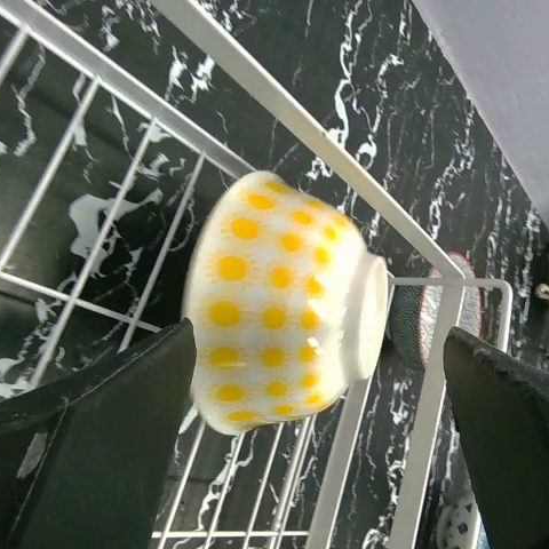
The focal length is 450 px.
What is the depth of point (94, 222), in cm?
21.8
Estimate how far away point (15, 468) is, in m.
0.06
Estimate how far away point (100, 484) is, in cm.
8.8
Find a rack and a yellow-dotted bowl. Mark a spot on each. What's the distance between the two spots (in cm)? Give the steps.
Rack: pixel (34, 23), depth: about 15.4 cm
Yellow-dotted bowl: pixel (286, 296), depth: about 15.7 cm
Difference across the image: about 12.9 cm
Depth difference = 15.7 - 15.4 = 0.3 cm
Distance = sqrt(difference across the image^2 + depth difference^2) = sqrt(12.9^2 + 0.3^2) = 12.9 cm
